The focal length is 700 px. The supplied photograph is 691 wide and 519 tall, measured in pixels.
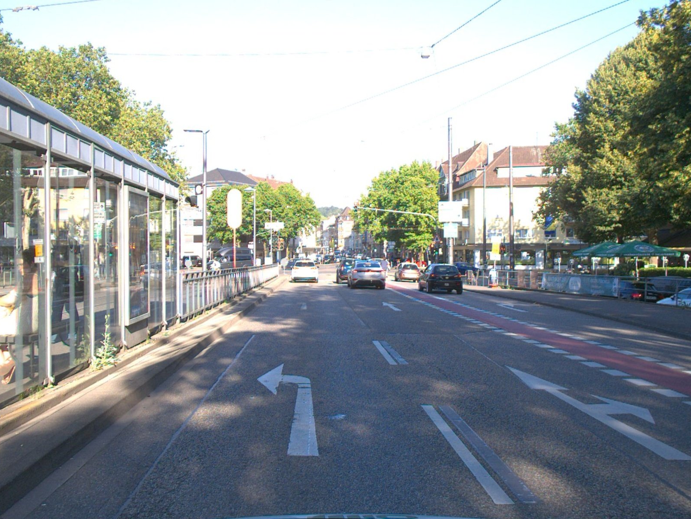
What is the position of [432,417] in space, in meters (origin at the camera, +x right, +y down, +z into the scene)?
(0.86, 1.48, 6.90)

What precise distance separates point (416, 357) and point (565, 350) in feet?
9.67

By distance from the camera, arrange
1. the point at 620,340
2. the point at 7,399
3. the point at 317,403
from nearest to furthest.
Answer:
the point at 7,399 < the point at 317,403 < the point at 620,340

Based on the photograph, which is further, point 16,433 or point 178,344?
point 178,344

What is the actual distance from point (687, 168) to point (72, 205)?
1019 inches

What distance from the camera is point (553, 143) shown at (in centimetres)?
7652

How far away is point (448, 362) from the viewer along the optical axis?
10776 mm

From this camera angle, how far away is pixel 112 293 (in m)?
9.08

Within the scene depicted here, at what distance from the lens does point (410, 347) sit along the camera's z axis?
41.5ft

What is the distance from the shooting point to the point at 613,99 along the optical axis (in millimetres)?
53786

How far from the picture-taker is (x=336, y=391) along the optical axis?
8.27 metres

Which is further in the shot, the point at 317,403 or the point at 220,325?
the point at 220,325

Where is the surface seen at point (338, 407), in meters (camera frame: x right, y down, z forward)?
(-0.08, 1.48, 7.37)

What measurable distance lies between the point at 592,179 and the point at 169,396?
170ft

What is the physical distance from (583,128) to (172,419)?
179 ft

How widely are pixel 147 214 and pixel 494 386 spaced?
5.77 metres

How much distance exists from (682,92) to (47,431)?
32700 mm

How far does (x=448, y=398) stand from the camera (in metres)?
7.88

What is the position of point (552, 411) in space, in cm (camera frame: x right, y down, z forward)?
(215, 151, 734)

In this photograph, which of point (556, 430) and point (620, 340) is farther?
point (620, 340)

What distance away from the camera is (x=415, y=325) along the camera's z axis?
16784 millimetres

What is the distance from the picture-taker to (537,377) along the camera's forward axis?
31.0ft

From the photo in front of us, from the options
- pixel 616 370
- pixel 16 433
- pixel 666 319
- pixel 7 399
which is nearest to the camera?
pixel 16 433
